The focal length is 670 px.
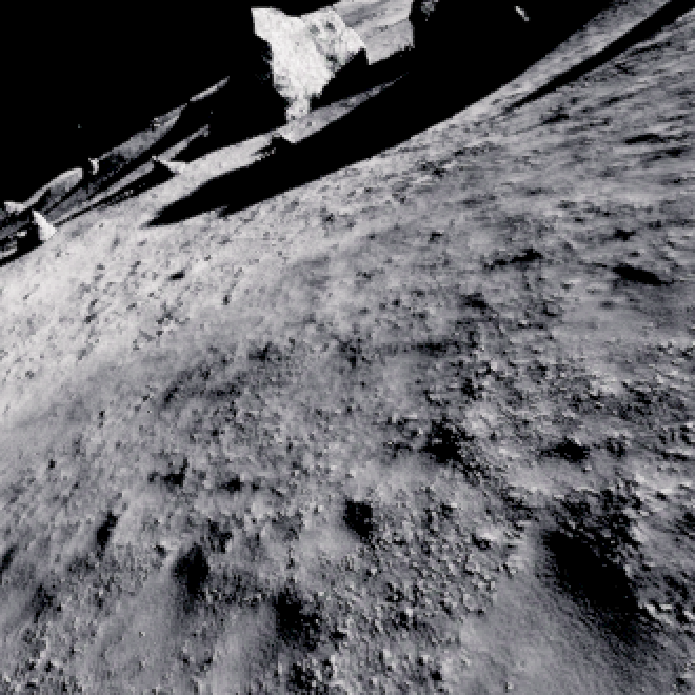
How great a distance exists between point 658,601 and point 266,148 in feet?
136

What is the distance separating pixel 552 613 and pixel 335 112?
145 ft

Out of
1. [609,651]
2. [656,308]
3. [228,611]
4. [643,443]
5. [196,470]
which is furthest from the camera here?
[196,470]

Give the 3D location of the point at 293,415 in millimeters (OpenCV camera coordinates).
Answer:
(-747, 923, 9067)

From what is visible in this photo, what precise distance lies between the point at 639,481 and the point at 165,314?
14963 millimetres

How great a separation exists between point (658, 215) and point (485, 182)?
684 cm

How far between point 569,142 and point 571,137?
35cm

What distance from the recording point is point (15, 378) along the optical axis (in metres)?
18.5

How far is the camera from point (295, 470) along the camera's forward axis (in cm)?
781

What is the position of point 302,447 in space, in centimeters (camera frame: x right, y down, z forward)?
(-57, 122, 821)

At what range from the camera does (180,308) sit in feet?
59.2

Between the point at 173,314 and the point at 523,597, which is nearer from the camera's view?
the point at 523,597

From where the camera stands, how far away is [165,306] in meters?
19.1

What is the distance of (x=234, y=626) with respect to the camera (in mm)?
5998

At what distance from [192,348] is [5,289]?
20393mm

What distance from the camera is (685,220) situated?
828cm

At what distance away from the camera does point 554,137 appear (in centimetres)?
1580

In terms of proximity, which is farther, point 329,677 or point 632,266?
point 632,266

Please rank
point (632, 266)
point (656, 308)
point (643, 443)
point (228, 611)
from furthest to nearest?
point (632, 266), point (656, 308), point (228, 611), point (643, 443)

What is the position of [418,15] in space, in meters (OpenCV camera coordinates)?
(4.85, -23.41, 47.88)

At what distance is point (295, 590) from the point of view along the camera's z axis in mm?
5991

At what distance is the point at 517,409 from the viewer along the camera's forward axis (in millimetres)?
6697

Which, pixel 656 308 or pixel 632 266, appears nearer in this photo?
pixel 656 308
